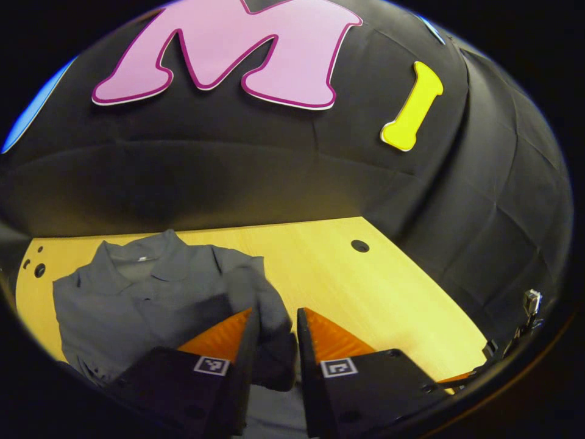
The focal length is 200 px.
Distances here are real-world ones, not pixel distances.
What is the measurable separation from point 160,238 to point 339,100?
43.6 cm

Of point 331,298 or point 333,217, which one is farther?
point 333,217

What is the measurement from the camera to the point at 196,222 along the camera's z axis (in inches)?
14.79

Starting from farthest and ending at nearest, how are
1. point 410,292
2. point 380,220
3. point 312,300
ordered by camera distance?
point 380,220
point 410,292
point 312,300

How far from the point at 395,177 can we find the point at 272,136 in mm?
368

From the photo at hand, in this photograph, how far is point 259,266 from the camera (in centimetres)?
33.8

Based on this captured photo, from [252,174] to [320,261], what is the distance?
24.4 cm

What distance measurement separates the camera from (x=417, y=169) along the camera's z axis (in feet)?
1.543

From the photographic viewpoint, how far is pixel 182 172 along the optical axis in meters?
0.267

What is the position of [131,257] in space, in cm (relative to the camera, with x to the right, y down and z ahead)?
(-30.4, 8.1, 27.2)

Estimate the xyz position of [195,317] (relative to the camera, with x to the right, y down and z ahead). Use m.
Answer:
(-0.133, 0.155, 0.217)

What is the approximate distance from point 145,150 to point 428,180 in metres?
0.700

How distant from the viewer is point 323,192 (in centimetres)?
43.2

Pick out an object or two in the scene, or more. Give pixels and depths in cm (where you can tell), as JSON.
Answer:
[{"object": "pale wooden table", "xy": [379, 293], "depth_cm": 34.8}, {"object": "sleeve", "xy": [273, 317]}, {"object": "black cloth wall", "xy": [233, 177], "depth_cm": 31.9}]

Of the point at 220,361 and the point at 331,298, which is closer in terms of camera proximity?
the point at 220,361

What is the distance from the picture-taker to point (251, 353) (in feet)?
0.250

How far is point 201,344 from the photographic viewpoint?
0.075m

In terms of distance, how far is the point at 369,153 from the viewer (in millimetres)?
372
